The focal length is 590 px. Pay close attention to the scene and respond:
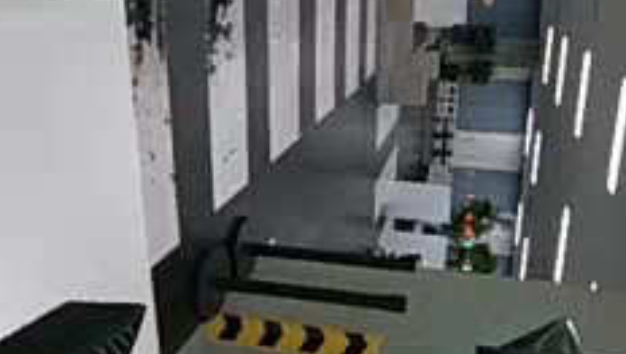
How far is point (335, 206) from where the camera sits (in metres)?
5.176

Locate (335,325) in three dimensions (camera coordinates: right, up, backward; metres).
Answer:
(0.108, -0.670, -2.682)

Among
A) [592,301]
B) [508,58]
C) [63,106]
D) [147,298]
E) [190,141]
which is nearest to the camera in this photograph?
[63,106]

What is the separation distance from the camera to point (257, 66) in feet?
9.962

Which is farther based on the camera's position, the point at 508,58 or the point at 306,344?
the point at 508,58

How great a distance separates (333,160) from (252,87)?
6.401 feet

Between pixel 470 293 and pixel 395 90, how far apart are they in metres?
4.124

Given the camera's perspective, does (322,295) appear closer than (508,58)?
Yes

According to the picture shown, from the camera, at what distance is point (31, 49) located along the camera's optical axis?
481 mm

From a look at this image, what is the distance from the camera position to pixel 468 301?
9.402ft

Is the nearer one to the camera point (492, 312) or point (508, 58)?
point (492, 312)

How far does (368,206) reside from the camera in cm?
680.5

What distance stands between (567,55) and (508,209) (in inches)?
210.50

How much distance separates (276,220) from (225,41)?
1.303 metres

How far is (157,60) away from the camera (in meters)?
2.102

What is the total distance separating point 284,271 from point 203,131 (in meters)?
1.119

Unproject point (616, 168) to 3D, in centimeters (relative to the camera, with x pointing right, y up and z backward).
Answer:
(325.0, 8.4, -603.2)

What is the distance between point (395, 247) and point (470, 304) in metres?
4.961

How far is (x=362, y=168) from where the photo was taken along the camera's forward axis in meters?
6.300

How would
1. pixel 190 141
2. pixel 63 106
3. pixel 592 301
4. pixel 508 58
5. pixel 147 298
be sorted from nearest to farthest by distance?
pixel 63 106
pixel 147 298
pixel 190 141
pixel 592 301
pixel 508 58

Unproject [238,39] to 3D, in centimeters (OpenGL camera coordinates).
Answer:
(-34.4, 64.8, -275.1)

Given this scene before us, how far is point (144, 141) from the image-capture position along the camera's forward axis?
2072mm

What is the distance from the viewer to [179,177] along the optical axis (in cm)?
234.0
